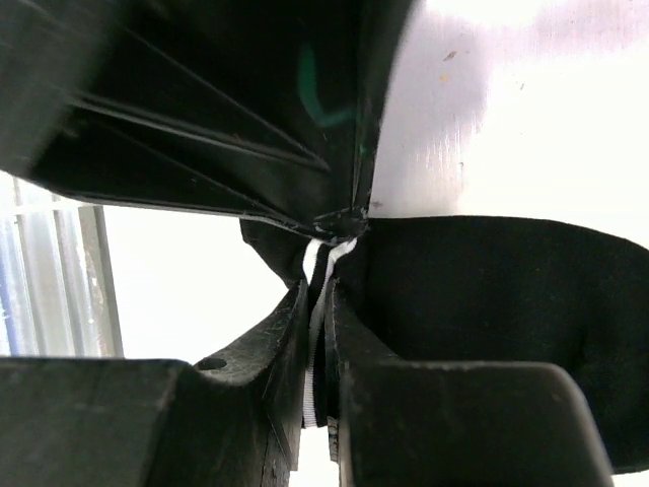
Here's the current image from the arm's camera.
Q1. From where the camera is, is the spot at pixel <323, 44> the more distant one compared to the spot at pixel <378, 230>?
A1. no

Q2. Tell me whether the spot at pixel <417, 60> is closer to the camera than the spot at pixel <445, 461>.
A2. no

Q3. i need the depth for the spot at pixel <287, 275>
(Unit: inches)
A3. 6.0 inches

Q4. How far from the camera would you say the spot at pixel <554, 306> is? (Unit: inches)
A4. 5.0 inches

